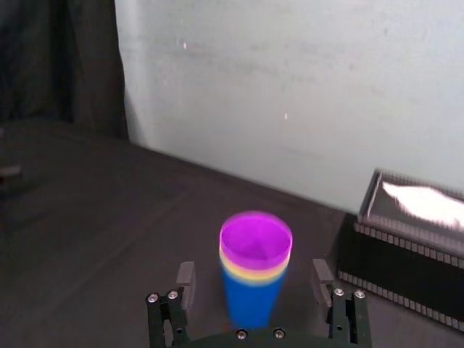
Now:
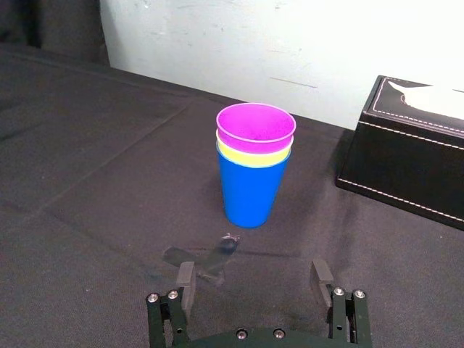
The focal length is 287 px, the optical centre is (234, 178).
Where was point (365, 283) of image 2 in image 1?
out of view
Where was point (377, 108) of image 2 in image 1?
[371, 213]
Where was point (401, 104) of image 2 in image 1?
[394, 209]
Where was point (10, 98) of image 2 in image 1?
[39, 177]
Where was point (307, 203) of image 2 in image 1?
[308, 299]
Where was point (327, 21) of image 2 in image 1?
[329, 103]
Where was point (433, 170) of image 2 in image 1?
[428, 276]
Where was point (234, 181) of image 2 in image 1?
[236, 290]
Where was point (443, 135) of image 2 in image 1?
[433, 247]
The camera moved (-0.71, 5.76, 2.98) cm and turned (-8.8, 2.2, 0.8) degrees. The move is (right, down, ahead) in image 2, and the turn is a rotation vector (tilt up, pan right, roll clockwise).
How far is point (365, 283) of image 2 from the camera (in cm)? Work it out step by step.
Match in image 1: out of view, so can't triangulate
Estimated depth ~ 23.8 cm
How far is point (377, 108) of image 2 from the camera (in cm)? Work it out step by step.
Match in image 1: (371, 213)
Lens distortion: small
Corrected for the turn = (371, 213) rotated by (8.8, -2.2, -0.8) degrees = (357, 167)
Shift in y = 167 - 108 = 59 px
Pixels from centre = 167 - 178 = -11 px
Depth = (focal length * move down - pixels from centre * move ahead) / shift = (287 * 5.76 - (-11) * 2.98) / 59 = (1653.12 - (-32.78)) / 59 = 1685.9 / 59 = 28.6 cm
